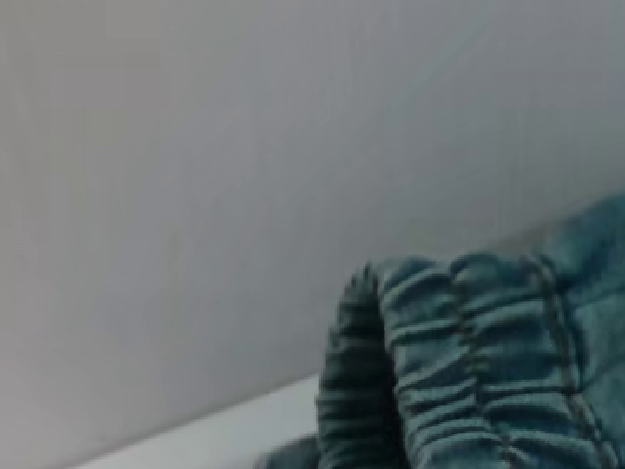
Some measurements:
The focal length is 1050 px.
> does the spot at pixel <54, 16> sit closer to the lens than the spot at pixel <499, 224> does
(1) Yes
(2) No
1
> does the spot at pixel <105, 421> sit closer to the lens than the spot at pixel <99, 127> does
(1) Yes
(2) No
2
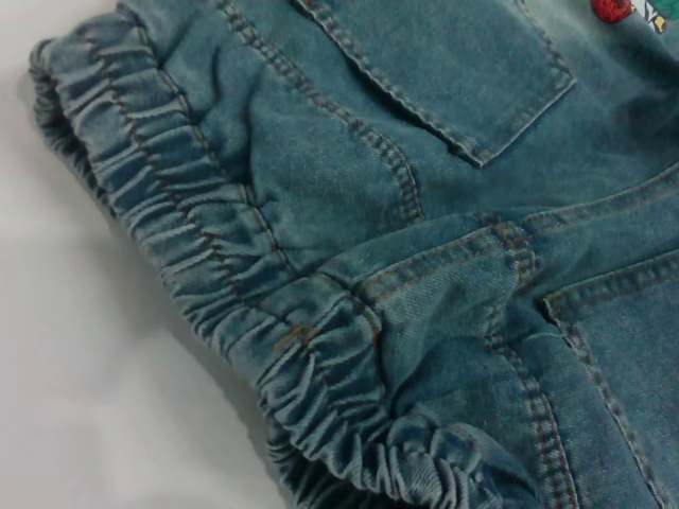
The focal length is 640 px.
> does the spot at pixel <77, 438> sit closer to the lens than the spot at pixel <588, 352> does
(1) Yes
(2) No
1
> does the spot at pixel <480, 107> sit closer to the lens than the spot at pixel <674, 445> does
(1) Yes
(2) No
2
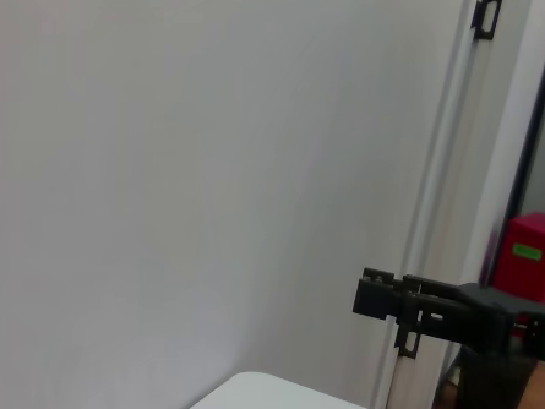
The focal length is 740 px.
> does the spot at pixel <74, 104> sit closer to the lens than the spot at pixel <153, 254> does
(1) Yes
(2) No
1
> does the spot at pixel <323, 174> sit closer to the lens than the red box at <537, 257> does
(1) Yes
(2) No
1
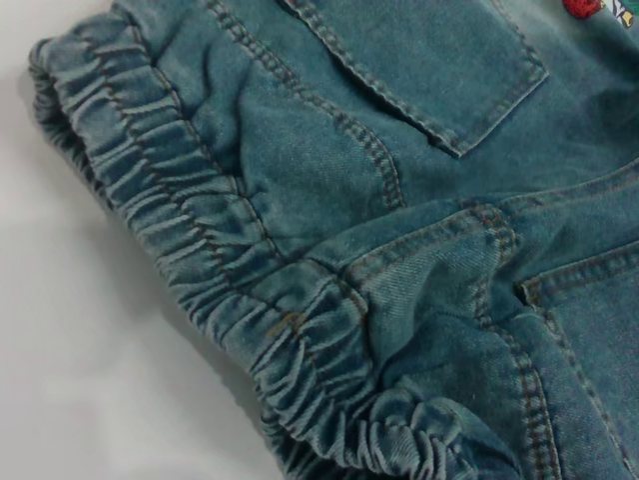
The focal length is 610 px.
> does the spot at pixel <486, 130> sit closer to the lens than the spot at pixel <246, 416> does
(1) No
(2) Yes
1
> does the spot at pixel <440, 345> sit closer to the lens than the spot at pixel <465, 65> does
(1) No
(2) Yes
2
